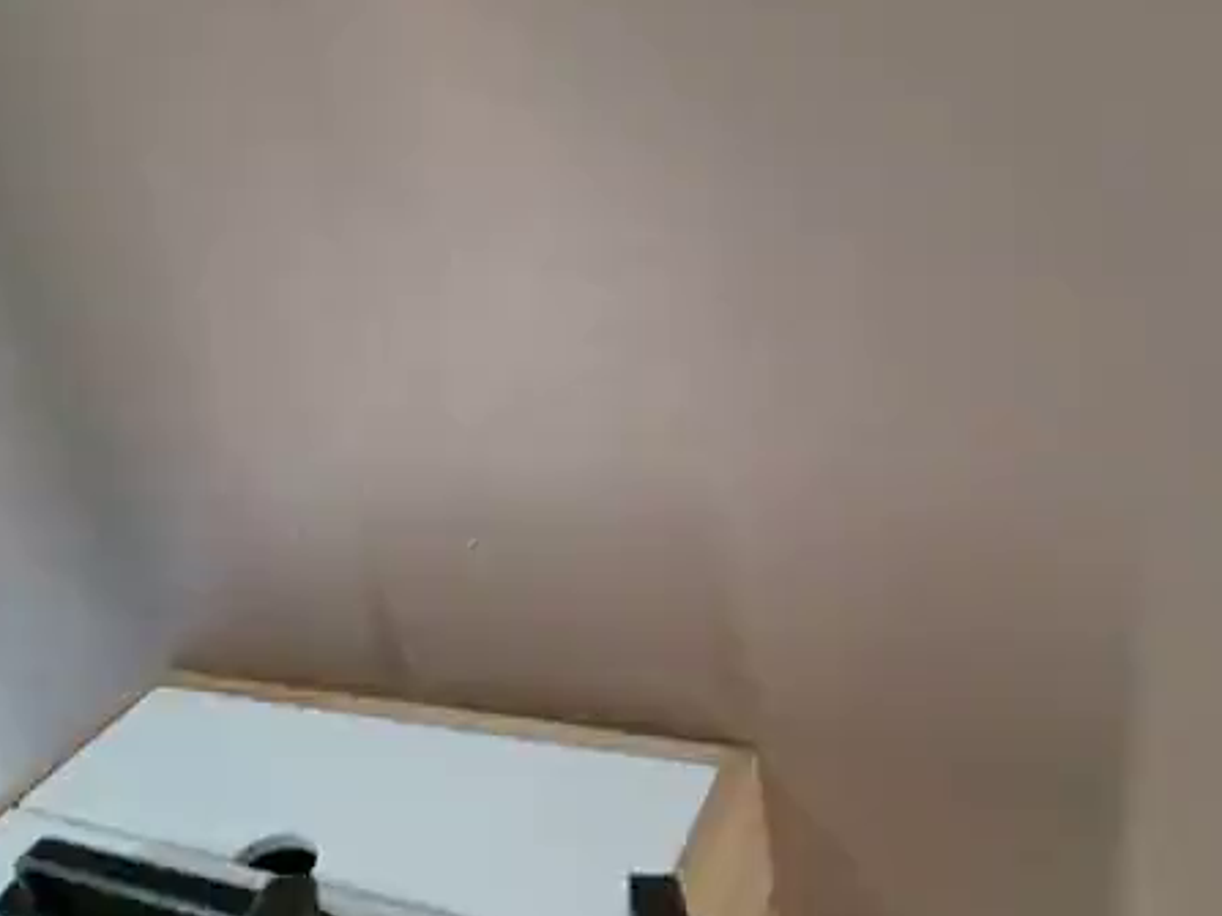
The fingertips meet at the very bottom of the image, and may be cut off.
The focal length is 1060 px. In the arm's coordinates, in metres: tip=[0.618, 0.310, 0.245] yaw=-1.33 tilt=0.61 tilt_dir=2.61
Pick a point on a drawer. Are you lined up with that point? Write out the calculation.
Drawer: pixel (482, 840)
Spot straight below the gripper: (839, 358)
Gap right in the image: about -0.099 m
Gap up in the image: about -0.190 m
Image right, in the arm's axes = (cos(yaw), sin(yaw)) = (cos(-1.33), sin(-1.33)) = (0.238, -0.971)
Image up, in the arm's axes = (-sin(yaw), cos(yaw)) = (0.971, 0.238)
Move = gap right * image right + gap up * image up = -0.099 * (0.238, -0.971) + (-0.190) * (0.971, 0.238) = (-0.208, 0.051) m
New position = tip + move = (0.618, 0.310) + (-0.208, 0.051) = (0.410, 0.361) m
Distance to move = sqrt((-0.208)^2 + 0.051^2) = 0.214 m
Lined up (within 0.02 m)? 0.214 >= 0.02, so no
